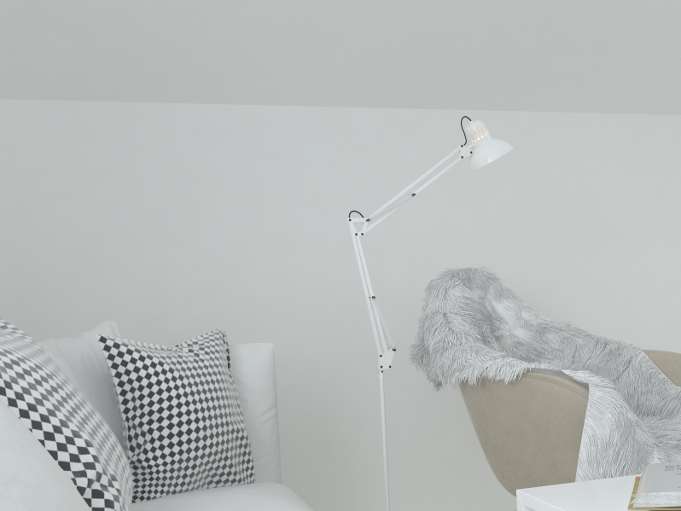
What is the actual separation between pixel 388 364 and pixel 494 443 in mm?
366

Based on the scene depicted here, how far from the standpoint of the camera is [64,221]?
8.56ft

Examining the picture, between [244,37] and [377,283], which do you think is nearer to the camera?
[244,37]

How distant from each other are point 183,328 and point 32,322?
0.52m

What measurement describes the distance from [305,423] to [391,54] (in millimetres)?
1398

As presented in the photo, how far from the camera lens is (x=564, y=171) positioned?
323 cm

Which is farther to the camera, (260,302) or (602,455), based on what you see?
(260,302)

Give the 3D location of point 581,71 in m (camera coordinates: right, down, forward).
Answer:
(0.96, -0.73, 3.06)

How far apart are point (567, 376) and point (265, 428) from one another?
80 centimetres

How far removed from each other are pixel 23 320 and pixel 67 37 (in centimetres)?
96

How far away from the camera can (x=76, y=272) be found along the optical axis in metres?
2.61

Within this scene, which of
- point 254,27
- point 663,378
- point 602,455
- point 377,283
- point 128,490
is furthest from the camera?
point 377,283

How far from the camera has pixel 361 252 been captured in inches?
80.7

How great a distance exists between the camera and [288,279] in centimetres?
284

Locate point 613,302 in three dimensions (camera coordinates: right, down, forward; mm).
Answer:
(1155, 200, 3257)

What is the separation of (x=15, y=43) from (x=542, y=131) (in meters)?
2.05

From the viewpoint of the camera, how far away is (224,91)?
9.05ft

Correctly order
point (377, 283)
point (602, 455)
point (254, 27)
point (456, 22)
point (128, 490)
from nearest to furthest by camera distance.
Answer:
point (128, 490) → point (602, 455) → point (254, 27) → point (456, 22) → point (377, 283)

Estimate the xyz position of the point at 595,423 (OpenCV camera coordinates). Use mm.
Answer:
(586, 387, 1760)

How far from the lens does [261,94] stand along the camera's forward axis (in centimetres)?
281

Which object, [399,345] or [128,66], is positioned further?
[399,345]

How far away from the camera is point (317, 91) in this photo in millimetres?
2855

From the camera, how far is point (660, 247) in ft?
11.0
